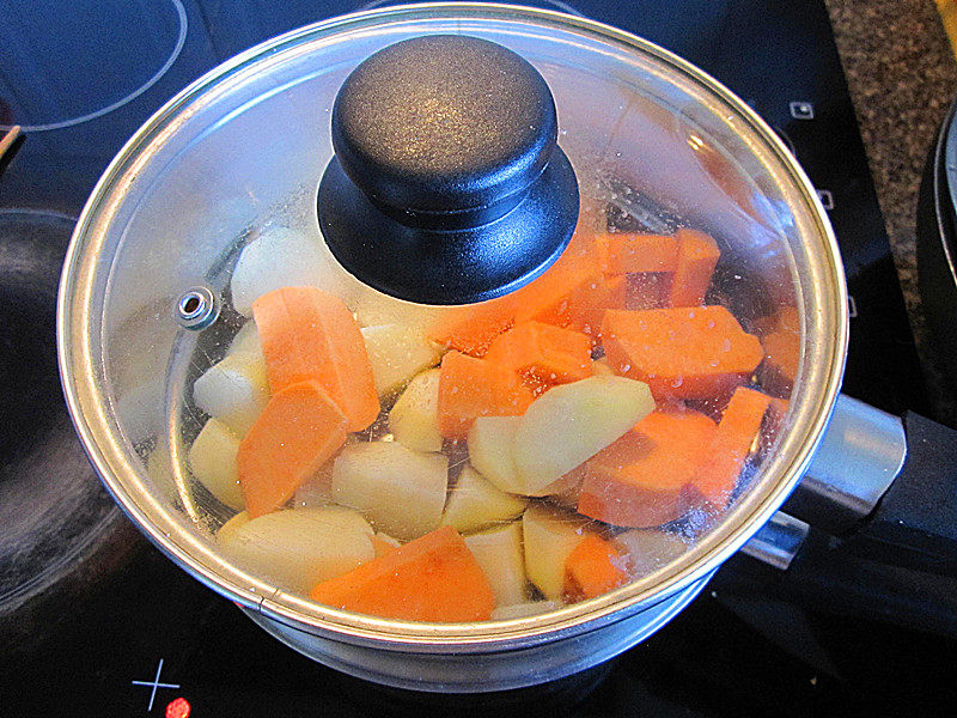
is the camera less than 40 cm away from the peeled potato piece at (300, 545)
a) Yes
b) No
a
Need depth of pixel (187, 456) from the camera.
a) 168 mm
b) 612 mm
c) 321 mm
c
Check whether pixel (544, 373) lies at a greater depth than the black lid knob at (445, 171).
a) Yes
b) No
a
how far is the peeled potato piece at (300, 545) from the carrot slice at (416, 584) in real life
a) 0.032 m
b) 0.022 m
a
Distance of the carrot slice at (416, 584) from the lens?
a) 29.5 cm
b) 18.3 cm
a
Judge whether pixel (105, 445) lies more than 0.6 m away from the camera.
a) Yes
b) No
b
